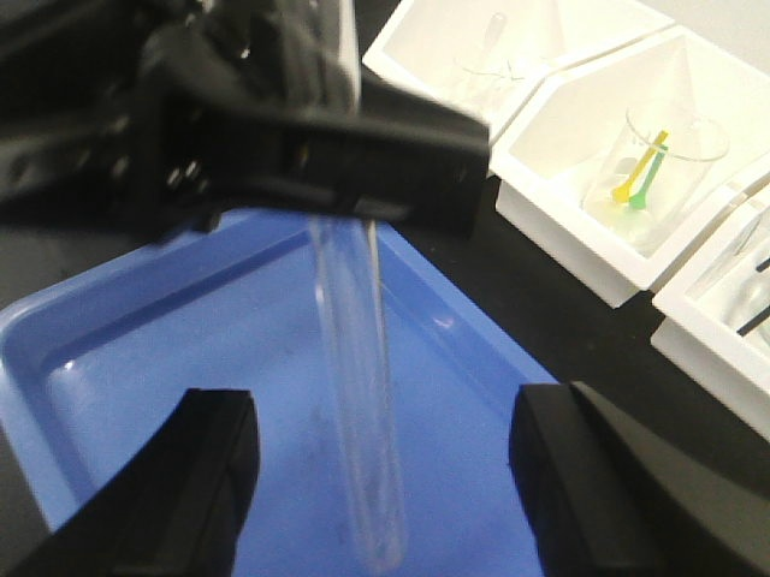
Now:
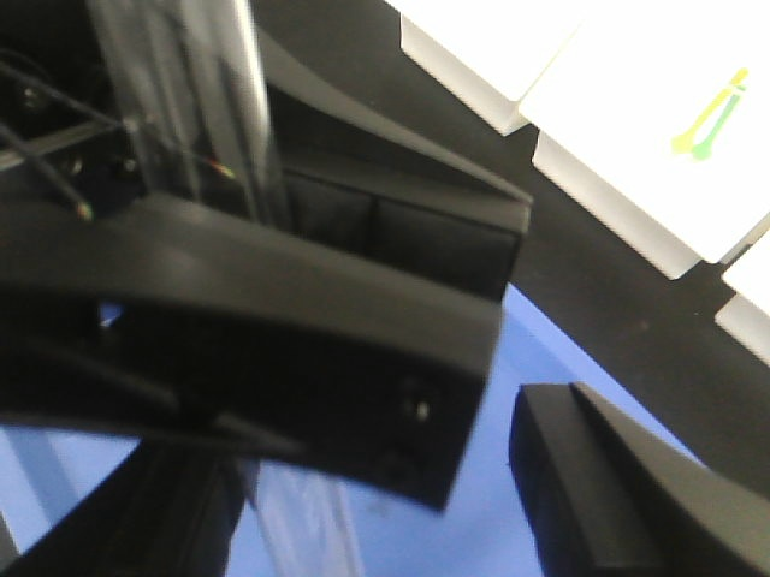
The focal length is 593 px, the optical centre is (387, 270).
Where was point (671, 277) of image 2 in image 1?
[613, 305]
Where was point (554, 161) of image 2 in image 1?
[513, 206]
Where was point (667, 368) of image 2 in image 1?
[610, 382]
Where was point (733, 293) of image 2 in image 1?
[663, 317]
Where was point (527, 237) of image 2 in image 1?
[491, 271]
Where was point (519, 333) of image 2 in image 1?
[485, 348]
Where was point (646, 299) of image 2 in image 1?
[593, 325]
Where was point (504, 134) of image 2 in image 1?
hidden
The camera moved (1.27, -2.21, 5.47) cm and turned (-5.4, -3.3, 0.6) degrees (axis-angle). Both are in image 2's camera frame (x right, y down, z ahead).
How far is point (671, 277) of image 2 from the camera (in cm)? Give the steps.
In image 1: (613, 305)
Lens distortion: small
Corrected for the turn = (613, 305) rotated by (5.4, 3.3, -0.6) degrees = (653, 247)
Disparity in y = 247 - 277 = -30 px
Pixels from centre = 247 - 270 = -23 px
Depth = (focal length · move down - pixels from centre · move ahead) / disparity = (593 · (-2.21) - (-23) · 5.47) / (-30) = (-1310.53 - (-125.81)) / (-30) = -1184.72 / (-30) = 39.5 cm
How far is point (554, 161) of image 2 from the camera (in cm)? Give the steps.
In image 1: (513, 206)
Lens distortion: small
Corrected for the turn = (513, 206) rotated by (5.4, 3.3, -0.6) degrees = (550, 146)
Disparity in y = 146 - 161 = -15 px
Pixels from centre = 146 - 270 = -124 px
Depth = (focal length · move down - pixels from centre · move ahead) / disparity = (593 · (-2.21) - (-124) · 5.47) / (-15) = (-1310.53 - (-678.28)) / (-15) = -632.25 / (-15) = 42.1 cm
